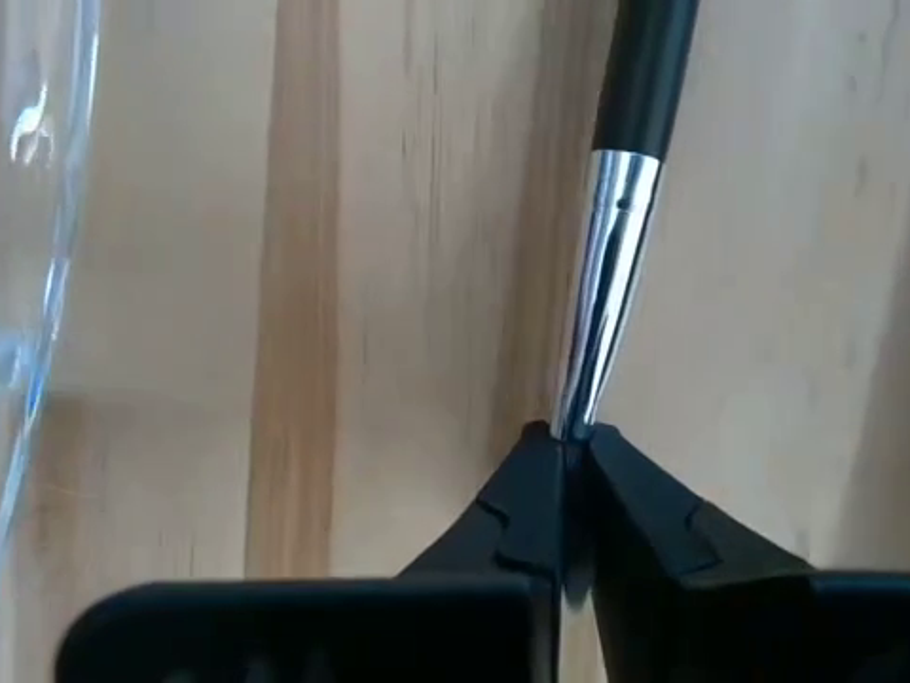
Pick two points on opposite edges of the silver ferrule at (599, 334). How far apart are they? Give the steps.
Physical size ≈ 4.5 cm
Opposite edges: (584, 439), (628, 152)
Size in pixels = √((628 - 584)² + (439 - 152)²) = 290 px
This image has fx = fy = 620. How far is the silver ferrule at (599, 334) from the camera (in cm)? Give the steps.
Distance from the camera = focal length × physical size / size in pixels = 620 × 4.5 / 290 = 9.6 cm
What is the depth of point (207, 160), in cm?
10.5
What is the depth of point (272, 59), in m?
0.103
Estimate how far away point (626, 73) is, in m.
0.095
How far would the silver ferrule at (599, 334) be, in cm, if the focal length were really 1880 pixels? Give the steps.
Distance from the camera = focal length × physical size / size in pixels = 1880 × 4.5 / 290 = 29.2 cm
